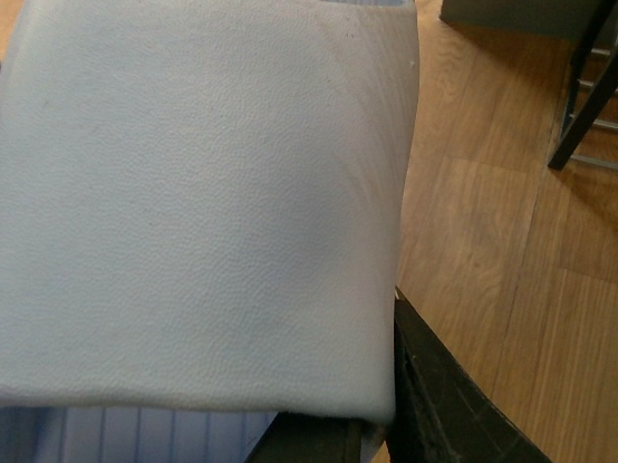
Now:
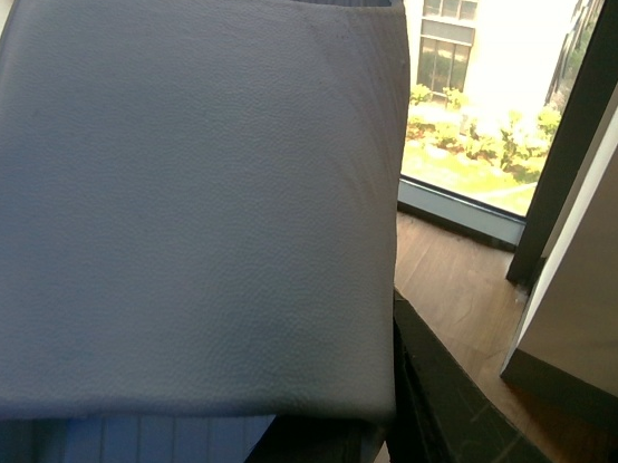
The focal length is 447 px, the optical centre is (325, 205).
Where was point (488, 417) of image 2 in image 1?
on the gripper
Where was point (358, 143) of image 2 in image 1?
moved
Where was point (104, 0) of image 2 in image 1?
moved
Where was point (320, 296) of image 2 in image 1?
moved
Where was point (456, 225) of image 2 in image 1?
hidden
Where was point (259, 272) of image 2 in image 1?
moved
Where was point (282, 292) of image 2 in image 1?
moved
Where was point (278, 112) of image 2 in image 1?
moved
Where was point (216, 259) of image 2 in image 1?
moved
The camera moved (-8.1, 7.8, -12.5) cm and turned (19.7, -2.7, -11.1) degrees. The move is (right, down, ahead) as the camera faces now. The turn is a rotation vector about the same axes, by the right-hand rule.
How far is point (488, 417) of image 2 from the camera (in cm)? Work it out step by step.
Match in image 1: it moves with the camera, so can't triangulate
Estimated depth ≈ 6.2 cm
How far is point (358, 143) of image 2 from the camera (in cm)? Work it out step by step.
Match in image 1: it moved, so can't triangulate
Estimated depth ≈ 7.1 cm
